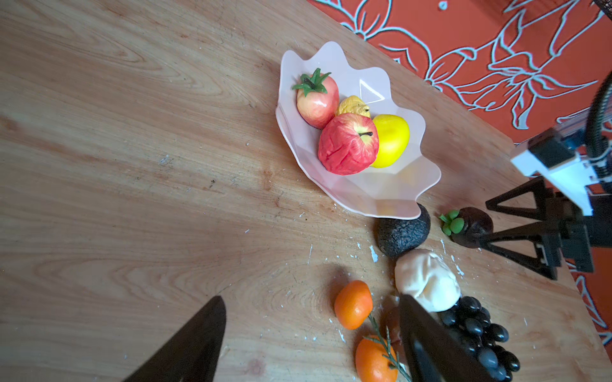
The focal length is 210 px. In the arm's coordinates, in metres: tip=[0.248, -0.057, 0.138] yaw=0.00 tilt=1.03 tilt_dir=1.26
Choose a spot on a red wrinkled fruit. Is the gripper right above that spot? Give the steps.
Red wrinkled fruit: pixel (349, 136)
Spot straight below the gripper: (247, 306)
Gap right in the image ≈ 0.081 m
Gap up in the image ≈ 0.163 m
Image right, in the arm's axes = (cos(yaw), sin(yaw)) = (cos(0.00), sin(0.00)) = (1.000, 0.000)
Image up, in the arm's axes = (-sin(yaw), cos(yaw)) = (0.000, 1.000)
Move = gap right · image right + gap up · image up = 0.081 · (1.000, 0.000) + 0.163 · (0.000, 1.000) = (0.081, 0.163) m
New position = tip + move = (0.248, -0.057) + (0.081, 0.163) = (0.329, 0.106) m
Length of the move = √(0.081² + 0.163²) = 0.182 m
Lined up (within 0.02 m)? 0.182 ≥ 0.02, so no
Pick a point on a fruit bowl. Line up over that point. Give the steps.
Fruit bowl: pixel (379, 193)
Spot straight below the gripper: (247, 306)
Gap right in the image ≈ 0.157 m
Gap up in the image ≈ 0.129 m
Image right, in the arm's axes = (cos(yaw), sin(yaw)) = (cos(0.00), sin(0.00)) = (1.000, 0.000)
Image up, in the arm's axes = (-sin(yaw), cos(yaw)) = (0.000, 1.000)
Move = gap right · image right + gap up · image up = 0.157 · (1.000, 0.000) + 0.129 · (0.000, 1.000) = (0.157, 0.129) m
New position = tip + move = (0.248, -0.057) + (0.157, 0.129) = (0.405, 0.072) m
Length of the move = √(0.157² + 0.129²) = 0.203 m
Lined up before moving (within 0.02 m)? 0.203 ≥ 0.02, so no
